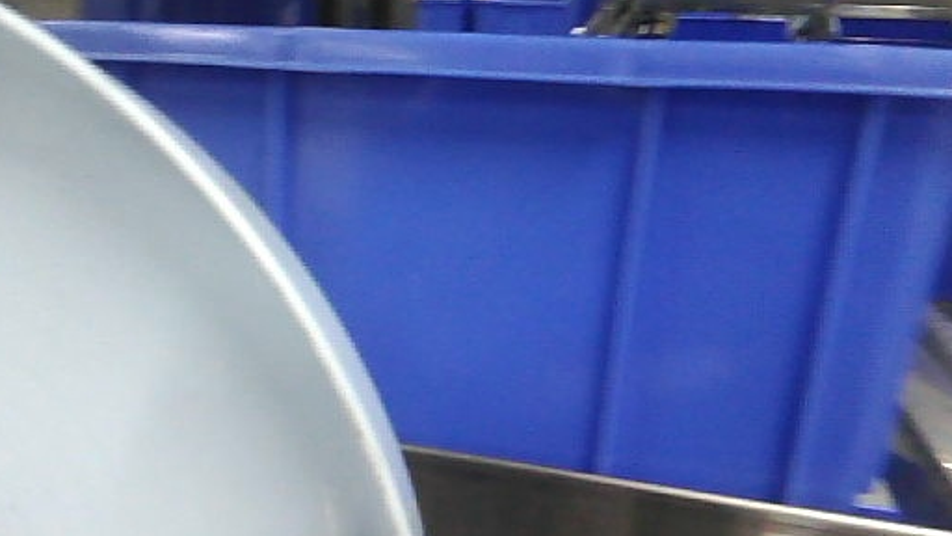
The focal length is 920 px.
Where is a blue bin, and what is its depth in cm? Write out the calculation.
Pixel: (634, 259)
Edges: (522, 458), (536, 39)
Apparent size = sqrt((536 - 522)^2 + (458 - 39)^2) = 419 px
Real size ≈ 15.5 cm
Distance from the camera = focal length * real size / apparent size = 920 * 15.5 / 419 = 34.0 cm
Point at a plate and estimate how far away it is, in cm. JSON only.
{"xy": [106, 414], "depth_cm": 13.9}
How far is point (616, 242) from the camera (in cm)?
32.6
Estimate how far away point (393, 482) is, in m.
0.111
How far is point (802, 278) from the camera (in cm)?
31.4
